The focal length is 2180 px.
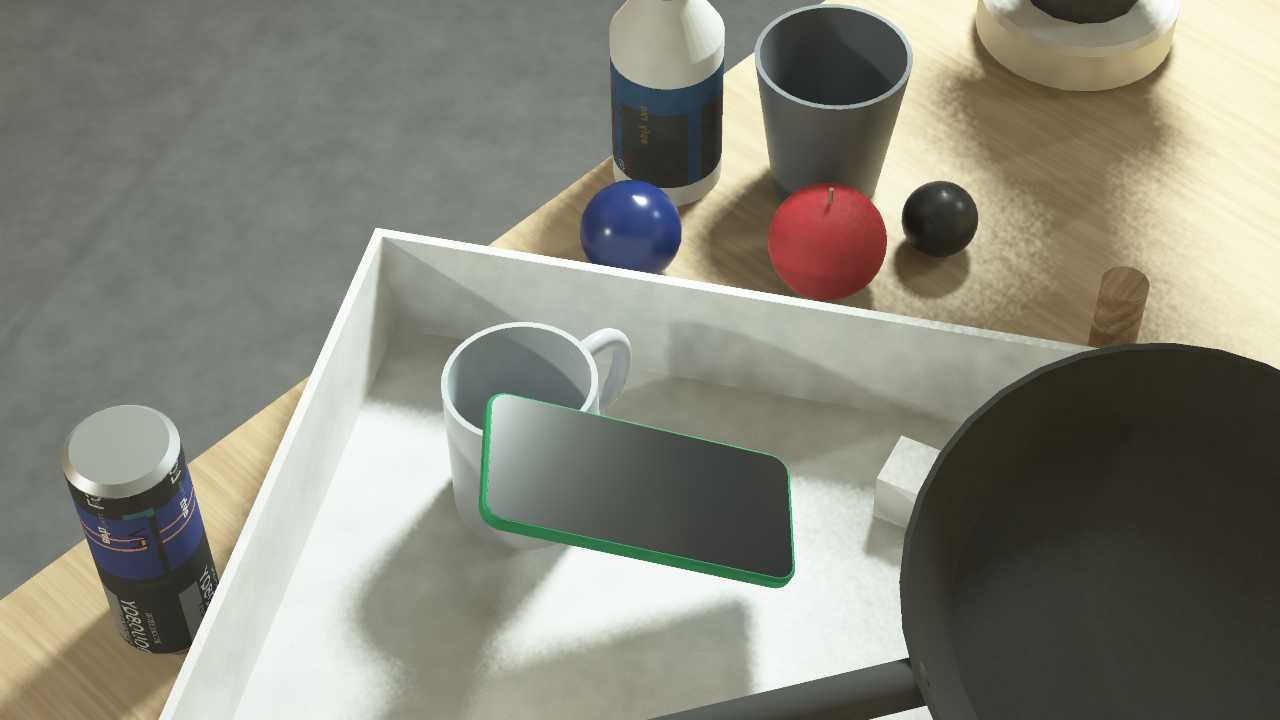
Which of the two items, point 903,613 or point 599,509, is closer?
point 903,613

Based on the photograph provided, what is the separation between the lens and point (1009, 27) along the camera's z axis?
1.307 metres

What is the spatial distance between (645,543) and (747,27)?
1788 mm

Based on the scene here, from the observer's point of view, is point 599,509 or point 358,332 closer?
point 599,509

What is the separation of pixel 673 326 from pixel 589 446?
0.138 meters

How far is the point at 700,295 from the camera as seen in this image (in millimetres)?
1116

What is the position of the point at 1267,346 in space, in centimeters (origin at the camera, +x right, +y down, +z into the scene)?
(34.1, -0.7, 118.2)

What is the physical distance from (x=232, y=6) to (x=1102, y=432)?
195.0 centimetres

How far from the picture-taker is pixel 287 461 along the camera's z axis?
3.436ft

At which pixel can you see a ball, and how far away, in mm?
[939, 219], 1197 mm

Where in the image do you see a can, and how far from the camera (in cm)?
[142,525], 97.8 cm

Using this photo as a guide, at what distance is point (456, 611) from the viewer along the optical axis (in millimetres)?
1071

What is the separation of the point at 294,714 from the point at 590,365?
21.9cm

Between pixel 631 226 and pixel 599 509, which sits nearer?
pixel 599 509

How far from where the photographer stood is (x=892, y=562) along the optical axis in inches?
42.81

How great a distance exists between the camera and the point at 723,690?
3.411 feet

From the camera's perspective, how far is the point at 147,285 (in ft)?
7.983

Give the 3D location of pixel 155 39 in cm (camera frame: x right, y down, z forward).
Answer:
(-60.3, -39.9, 270.6)

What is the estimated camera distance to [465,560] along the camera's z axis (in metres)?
1.091
